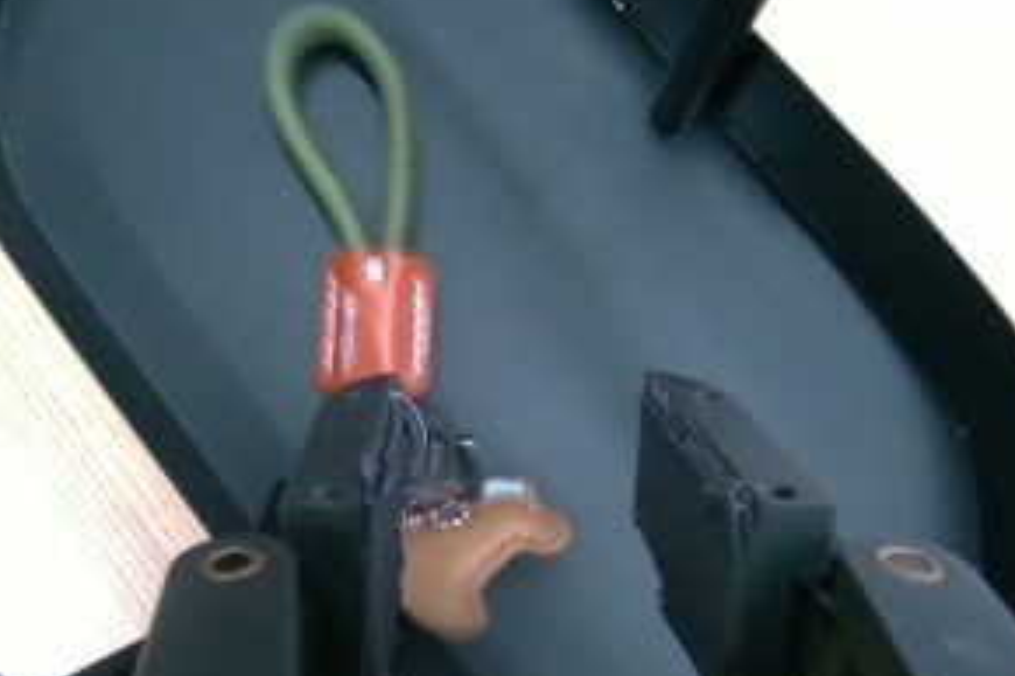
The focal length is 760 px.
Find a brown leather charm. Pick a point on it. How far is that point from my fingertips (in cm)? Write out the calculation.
Where the fingertips would meet: at (517, 436), depth ~ 11.2 cm
Brown leather charm: at (460, 555), depth ~ 16.6 cm
Ahead = object depth - fingertip depth = 16.6 - 11.2 = 5.4 cm
Right of the fingertips ~ -0.8 cm
Down from the fingertips ~ 2.9 cm
Distance = sqrt(ahead**2 + right**2 + down**2) = sqrt(5.4**2 + (-0.8)**2 + 2.9**2) = 6.2 cm
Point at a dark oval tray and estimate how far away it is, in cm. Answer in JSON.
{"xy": [719, 253], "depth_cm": 18.5}
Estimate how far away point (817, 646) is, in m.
0.07
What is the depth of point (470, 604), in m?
0.17
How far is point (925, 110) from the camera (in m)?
0.19
